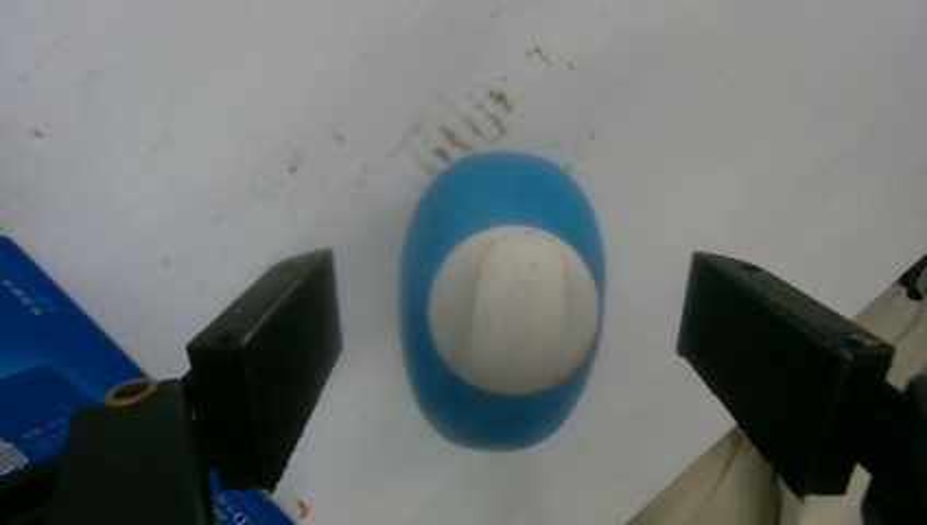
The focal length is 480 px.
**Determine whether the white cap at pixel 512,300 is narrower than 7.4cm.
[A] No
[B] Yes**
B

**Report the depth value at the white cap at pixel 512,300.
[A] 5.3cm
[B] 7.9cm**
B

